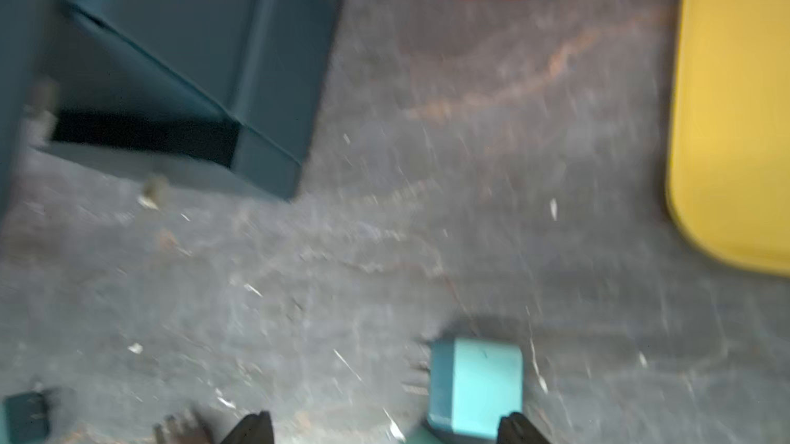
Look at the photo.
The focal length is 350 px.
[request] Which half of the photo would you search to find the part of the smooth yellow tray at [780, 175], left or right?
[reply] Right
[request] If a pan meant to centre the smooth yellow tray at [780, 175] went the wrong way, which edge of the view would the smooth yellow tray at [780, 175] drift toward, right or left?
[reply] Right
